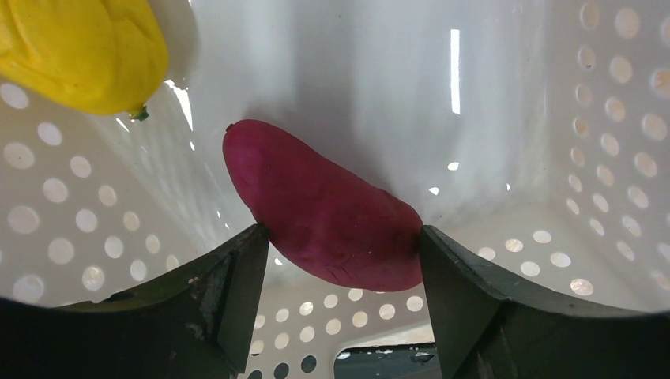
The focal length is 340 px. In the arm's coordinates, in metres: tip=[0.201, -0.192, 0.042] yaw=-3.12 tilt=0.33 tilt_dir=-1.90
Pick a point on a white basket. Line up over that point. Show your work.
White basket: pixel (553, 158)
Spot straight below the gripper: (340, 233)
Offset right in the picture ≈ 0.108 m
Offset up in the picture ≈ 0.020 m
Picture right, in the arm's axes = (cos(yaw), sin(yaw)) = (cos(-3.12), sin(-3.12)) = (-1.000, -0.022)
Picture up, in the arm's axes = (-sin(yaw), cos(yaw)) = (0.022, -1.000)
Move = offset right * picture right + offset up * picture up = 0.108 * (-1.000, -0.022) + 0.020 * (0.022, -1.000) = (-0.108, -0.022) m
Target = tip + move = (0.201, -0.192) + (-0.108, -0.022) = (0.093, -0.214) m
Distance to move = sqrt((-0.108)^2 + (-0.022)^2) = 0.110 m
Lined up before the move (within 0.02 m)? 0.110 >= 0.02, so no
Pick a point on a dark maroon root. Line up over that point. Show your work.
Dark maroon root: pixel (332, 213)
Spot straight below the gripper: (340, 233)
Offset right in the picture ≈ -0.005 m
Offset up in the picture ≈ 0.020 m
Picture right, in the arm's axes = (cos(yaw), sin(yaw)) = (cos(-3.12), sin(-3.12)) = (-1.000, -0.022)
Picture up, in the arm's axes = (-sin(yaw), cos(yaw)) = (0.022, -1.000)
Move = offset right * picture right + offset up * picture up = -0.005 * (-1.000, -0.022) + 0.020 * (0.022, -1.000) = (0.005, -0.020) m
Target = tip + move = (0.201, -0.192) + (0.005, -0.020) = (0.206, -0.212) m
Distance to move = sqrt(0.005^2 + (-0.020)^2) = 0.021 m
Lined up before the move (within 0.02 m)? 0.021 >= 0.02, so no
